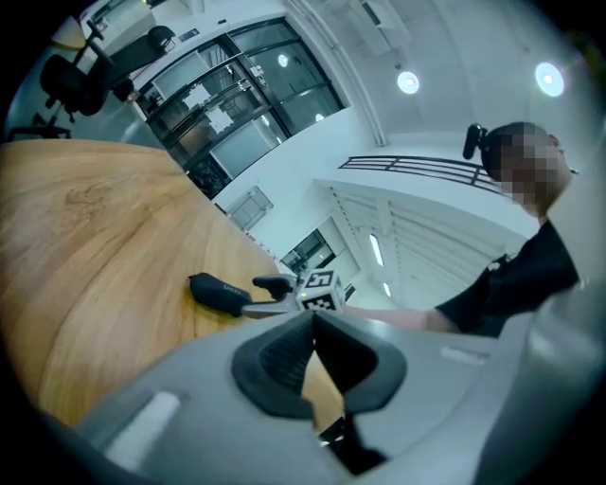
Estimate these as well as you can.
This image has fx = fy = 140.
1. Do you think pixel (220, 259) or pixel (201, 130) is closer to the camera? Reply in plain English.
Going with pixel (220, 259).
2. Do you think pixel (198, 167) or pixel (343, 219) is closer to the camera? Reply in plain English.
Pixel (198, 167) is closer.
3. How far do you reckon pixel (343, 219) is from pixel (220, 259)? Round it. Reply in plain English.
4.1 m
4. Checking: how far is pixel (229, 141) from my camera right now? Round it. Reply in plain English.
Roughly 2.6 m.
